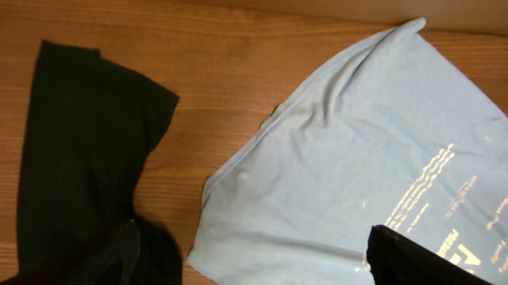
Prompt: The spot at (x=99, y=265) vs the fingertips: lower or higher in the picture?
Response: The spot at (x=99, y=265) is lower in the picture.

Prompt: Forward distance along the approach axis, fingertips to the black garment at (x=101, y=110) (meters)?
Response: Around 0.279 m to go.

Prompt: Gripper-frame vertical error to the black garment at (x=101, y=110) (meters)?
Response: Go 0.047 m down.

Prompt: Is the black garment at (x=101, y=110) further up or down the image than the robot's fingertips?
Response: The black garment at (x=101, y=110) is further up in the image.

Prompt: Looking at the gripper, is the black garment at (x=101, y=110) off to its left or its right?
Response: Confirmed: left.

